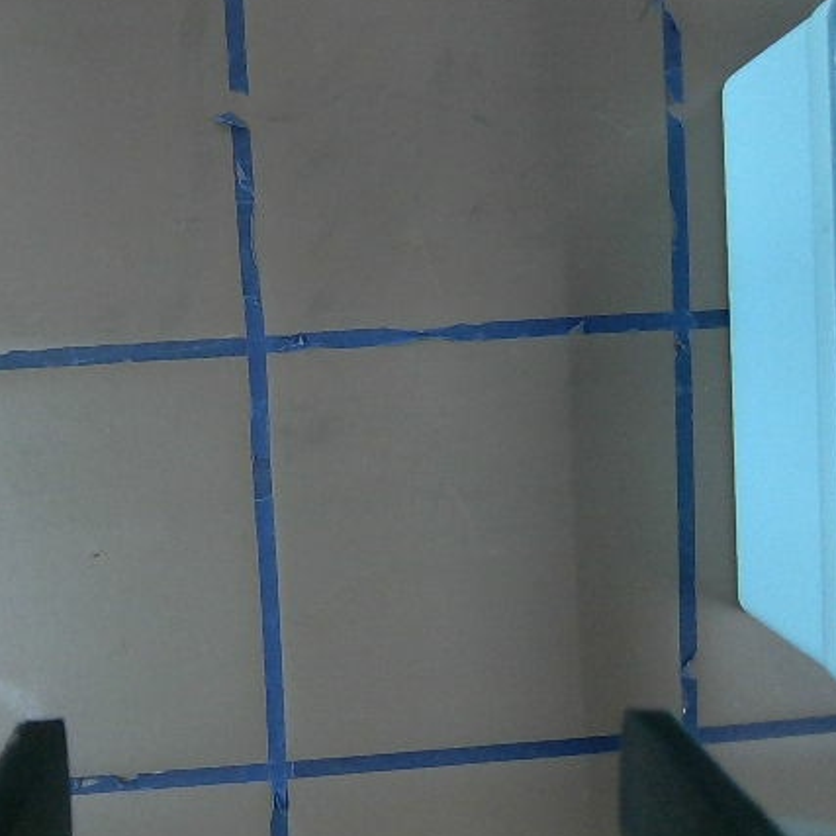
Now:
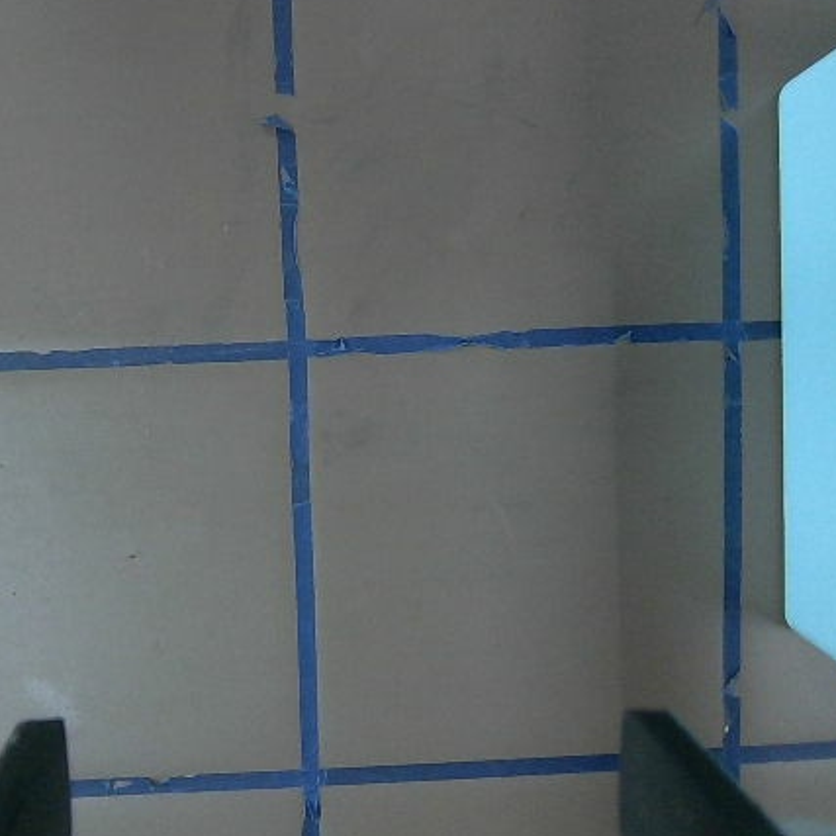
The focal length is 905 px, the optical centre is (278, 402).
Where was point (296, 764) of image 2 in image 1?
[263, 758]
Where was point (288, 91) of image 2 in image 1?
[242, 88]
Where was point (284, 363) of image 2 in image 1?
[243, 359]
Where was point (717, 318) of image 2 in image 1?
[667, 308]
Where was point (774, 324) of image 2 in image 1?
[722, 312]
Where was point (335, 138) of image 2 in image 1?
[290, 135]
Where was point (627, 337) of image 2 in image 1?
[580, 328]
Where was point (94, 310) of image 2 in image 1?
[53, 309]
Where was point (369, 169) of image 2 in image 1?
[323, 166]
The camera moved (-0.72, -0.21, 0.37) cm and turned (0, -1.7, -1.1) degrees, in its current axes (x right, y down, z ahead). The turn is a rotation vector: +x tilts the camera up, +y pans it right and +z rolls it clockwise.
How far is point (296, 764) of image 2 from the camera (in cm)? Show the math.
Match in image 1: (263, 758)
Lens distortion: small
Without the rotation = (263, 758) rotated by (0, 1.7, 1.1) degrees = (283, 758)
Disparity in x = 283 − 296 = -13 px
Pixels from centre = 283 − 278 = 5 px
Depth = (focal length × move right − pixels from centre × move ahead) / disparity = (905 × (-0.72) − 5 × 0.37) / (-13) = (-651.6 − 1.85) / (-13) = -653.45 / (-13) = 50.3 cm
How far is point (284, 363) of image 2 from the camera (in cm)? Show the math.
Match in image 1: (243, 359)
Lens distortion: small
Without the rotation = (243, 359) rotated by (0, 1.7, 1.1) degrees = (271, 359)
Disparity in x = 271 − 284 = -13 px
Pixels from centre = 271 − 278 = -7 px
Depth = (focal length × move right − pixels from centre × move ahead) / disparity = (905 × (-0.72) − (-7) × 0.37) / (-13) = (-651.6 − (-2.59)) / (-13) = -649.01 / (-13) = 49.9 cm
